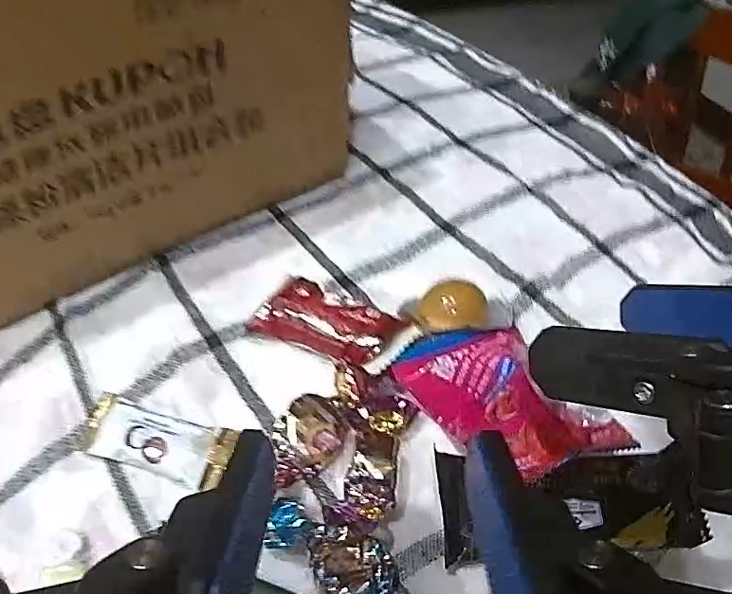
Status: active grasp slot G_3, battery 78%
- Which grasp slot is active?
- The active grasp slot is G_3.
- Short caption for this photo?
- Wrapped candies on a checked tablecloth
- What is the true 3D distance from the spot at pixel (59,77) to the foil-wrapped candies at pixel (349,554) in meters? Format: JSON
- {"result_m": 0.175}
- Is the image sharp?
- No, it looks somewhat soft and grainy.
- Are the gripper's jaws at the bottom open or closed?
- Open
